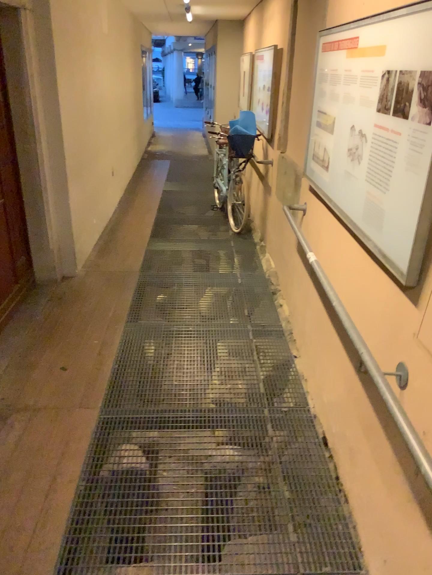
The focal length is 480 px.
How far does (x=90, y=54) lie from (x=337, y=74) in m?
2.91

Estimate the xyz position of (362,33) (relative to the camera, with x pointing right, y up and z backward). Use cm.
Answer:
(66, 111, -213)

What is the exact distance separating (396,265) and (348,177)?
2.33 feet

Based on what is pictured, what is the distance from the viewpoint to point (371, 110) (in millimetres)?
1974

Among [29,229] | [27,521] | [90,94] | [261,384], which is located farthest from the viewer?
[90,94]

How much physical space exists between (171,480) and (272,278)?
2537 millimetres

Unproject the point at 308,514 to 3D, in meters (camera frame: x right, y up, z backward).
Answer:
(0.41, -1.03, -2.10)

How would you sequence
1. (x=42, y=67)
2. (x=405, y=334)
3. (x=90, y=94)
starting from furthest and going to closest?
1. (x=90, y=94)
2. (x=42, y=67)
3. (x=405, y=334)

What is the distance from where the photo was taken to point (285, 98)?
15.1ft

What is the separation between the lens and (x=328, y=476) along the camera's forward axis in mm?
2273

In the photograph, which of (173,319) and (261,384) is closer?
(261,384)

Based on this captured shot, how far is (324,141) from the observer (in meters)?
2.81

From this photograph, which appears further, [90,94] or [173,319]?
[90,94]

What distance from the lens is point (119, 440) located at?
8.11 feet

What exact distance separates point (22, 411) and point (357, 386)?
1.80 meters

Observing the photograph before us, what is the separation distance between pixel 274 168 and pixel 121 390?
2.90m

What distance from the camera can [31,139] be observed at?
12.0 feet

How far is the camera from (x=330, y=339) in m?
2.48

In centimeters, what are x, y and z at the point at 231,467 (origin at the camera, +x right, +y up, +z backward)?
(8, -92, -235)

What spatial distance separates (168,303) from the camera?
3902 mm

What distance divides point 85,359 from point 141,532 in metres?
1.36

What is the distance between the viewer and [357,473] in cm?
202
